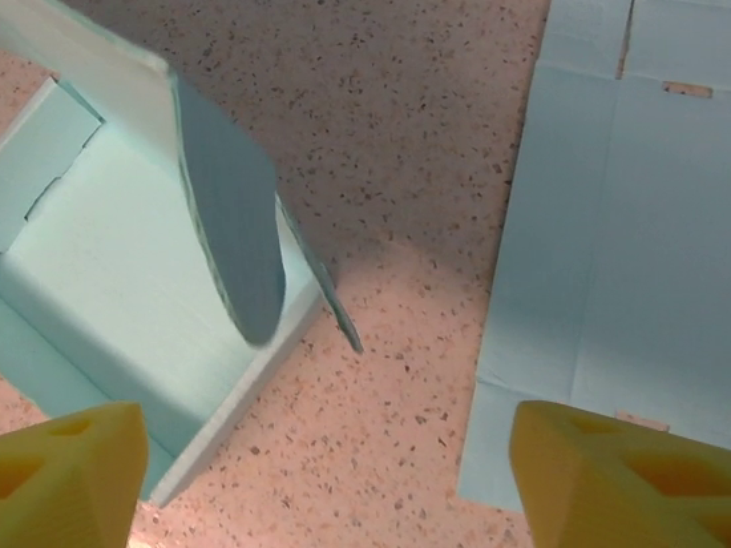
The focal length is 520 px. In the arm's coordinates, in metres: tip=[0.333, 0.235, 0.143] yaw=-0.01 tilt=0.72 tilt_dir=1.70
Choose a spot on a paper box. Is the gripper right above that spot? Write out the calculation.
Paper box: pixel (121, 256)
Where the gripper would land: (364, 394)
Offset right in the picture ≈ -0.114 m
Offset up in the picture ≈ 0.063 m
Picture right, in the arm's axes = (cos(yaw), sin(yaw)) = (cos(-0.01), sin(-0.01)) = (1.000, -0.010)
Picture up, in the arm's axes = (-sin(yaw), cos(yaw)) = (0.010, 1.000)
Move = offset right · picture right + offset up · picture up = -0.114 · (1.000, -0.010) + 0.063 · (0.010, 1.000) = (-0.113, 0.064) m
Target = tip + move = (0.333, 0.235) + (-0.113, 0.064) = (0.220, 0.299) m
Distance to move = √((-0.113)² + 0.064²) = 0.130 m
Lined up (within 0.02 m)? 0.130 ≥ 0.02, so no
